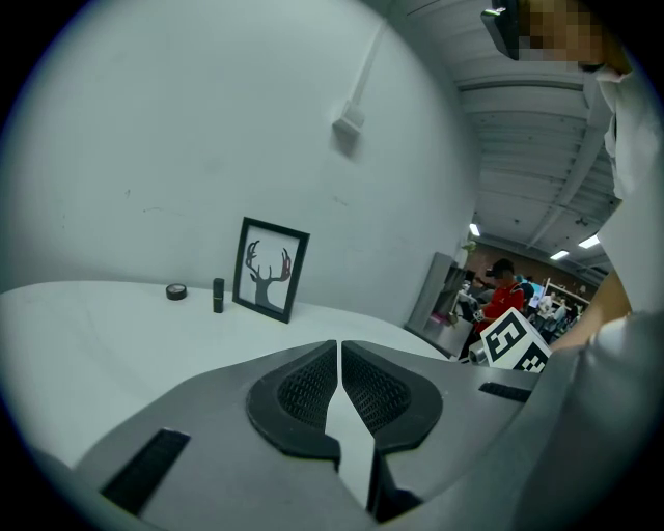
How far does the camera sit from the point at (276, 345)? That's 26.5 cm.
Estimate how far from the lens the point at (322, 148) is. 39.8 cm.
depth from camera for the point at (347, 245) I'd say 56.6 cm.
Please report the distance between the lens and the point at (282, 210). The point at (282, 210) sits about 40.5 cm away.
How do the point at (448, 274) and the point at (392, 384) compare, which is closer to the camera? the point at (392, 384)
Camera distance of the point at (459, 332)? I'd say 114.7 cm.
